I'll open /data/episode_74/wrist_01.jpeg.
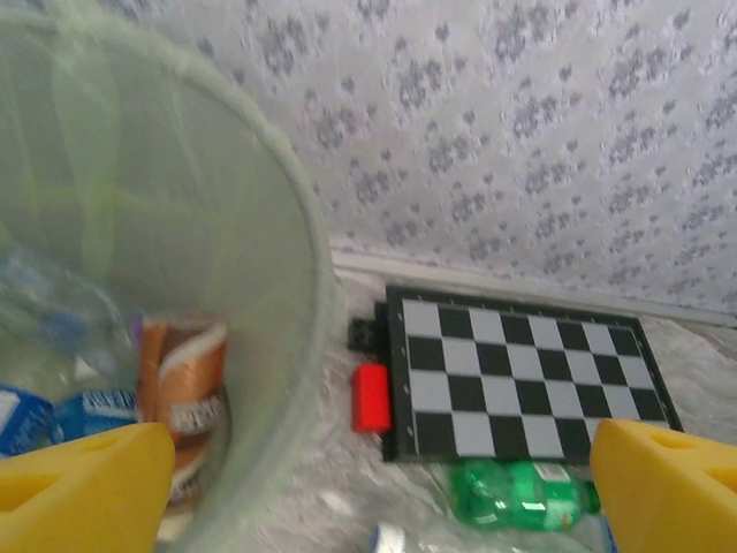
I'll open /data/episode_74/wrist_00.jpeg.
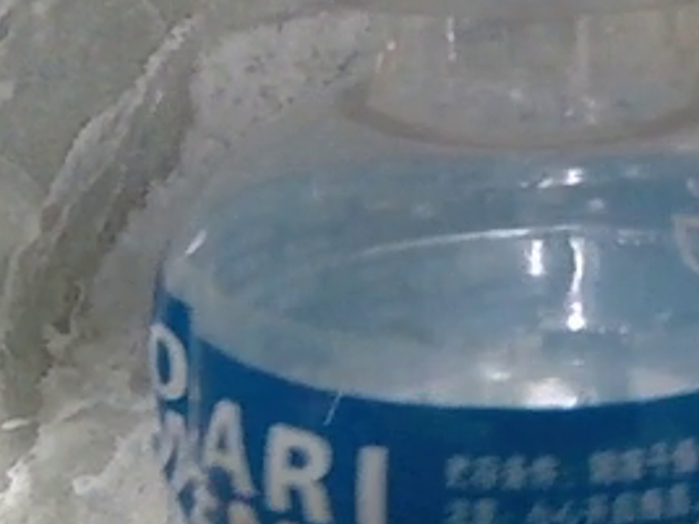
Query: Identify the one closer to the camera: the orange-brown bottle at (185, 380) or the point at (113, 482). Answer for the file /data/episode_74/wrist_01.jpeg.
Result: point at (113, 482)
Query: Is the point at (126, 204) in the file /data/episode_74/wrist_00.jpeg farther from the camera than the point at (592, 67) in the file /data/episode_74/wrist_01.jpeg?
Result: Nope.
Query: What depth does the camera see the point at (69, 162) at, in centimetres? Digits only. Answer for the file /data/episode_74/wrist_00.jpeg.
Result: 10.9
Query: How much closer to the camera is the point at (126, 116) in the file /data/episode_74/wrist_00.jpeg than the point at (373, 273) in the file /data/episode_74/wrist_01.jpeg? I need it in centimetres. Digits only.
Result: 45.0
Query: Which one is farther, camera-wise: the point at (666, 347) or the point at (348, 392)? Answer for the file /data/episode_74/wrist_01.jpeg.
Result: point at (666, 347)
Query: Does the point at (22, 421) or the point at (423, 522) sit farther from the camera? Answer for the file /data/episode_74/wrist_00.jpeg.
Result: point at (22, 421)
